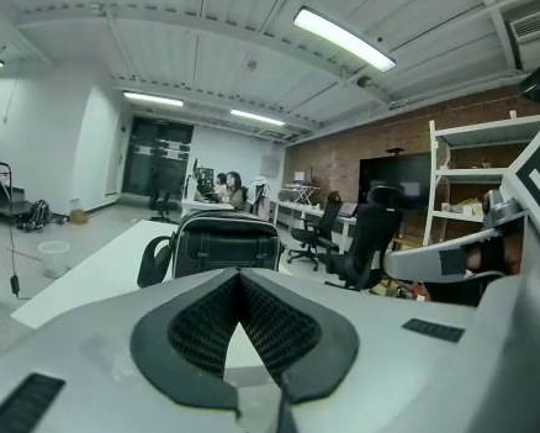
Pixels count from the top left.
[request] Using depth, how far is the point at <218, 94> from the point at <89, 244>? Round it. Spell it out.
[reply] Twelve feet.
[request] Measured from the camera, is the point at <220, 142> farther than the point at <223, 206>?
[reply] Yes.
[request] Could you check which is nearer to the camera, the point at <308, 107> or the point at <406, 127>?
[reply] The point at <406, 127>.
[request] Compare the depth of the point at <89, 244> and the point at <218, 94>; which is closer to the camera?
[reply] The point at <89, 244>.
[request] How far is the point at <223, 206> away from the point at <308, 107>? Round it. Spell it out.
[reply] Ten feet.
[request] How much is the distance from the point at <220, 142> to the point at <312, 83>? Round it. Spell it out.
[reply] Nine feet.
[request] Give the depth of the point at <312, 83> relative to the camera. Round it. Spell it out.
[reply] Eight feet.
